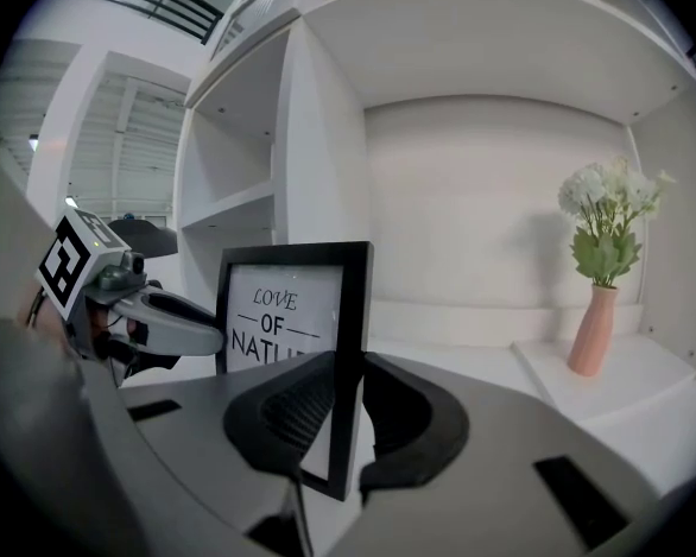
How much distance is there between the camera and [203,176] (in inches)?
10.51

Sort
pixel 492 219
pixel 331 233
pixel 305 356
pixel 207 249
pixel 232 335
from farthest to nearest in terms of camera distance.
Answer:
pixel 207 249, pixel 492 219, pixel 331 233, pixel 232 335, pixel 305 356

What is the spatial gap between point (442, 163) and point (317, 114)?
0.816 feet

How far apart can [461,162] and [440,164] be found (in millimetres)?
42

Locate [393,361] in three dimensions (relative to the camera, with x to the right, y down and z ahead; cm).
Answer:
(2.6, 4.8, 9.6)

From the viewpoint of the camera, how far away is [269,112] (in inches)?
10.73

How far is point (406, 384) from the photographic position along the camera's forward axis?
69mm

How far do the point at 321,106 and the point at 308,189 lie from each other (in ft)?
0.389

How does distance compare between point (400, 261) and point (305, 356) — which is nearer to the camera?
point (305, 356)

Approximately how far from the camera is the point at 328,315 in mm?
119

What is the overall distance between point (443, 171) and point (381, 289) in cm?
26.6

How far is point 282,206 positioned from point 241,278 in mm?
72

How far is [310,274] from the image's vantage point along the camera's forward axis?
0.124m

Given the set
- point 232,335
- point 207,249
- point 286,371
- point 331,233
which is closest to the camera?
point 286,371

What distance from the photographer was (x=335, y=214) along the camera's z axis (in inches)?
8.50

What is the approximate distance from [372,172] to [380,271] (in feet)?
0.684

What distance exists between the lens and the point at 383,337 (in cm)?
37.1

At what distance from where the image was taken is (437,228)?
309mm

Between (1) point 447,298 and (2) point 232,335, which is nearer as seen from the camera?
(2) point 232,335

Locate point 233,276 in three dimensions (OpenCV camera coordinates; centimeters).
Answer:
(-10.5, -0.1, 15.0)

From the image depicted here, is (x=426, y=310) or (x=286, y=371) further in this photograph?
(x=426, y=310)

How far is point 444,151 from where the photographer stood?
10.63 inches

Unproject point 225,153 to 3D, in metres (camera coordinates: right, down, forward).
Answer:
(-0.269, -0.265, 0.295)
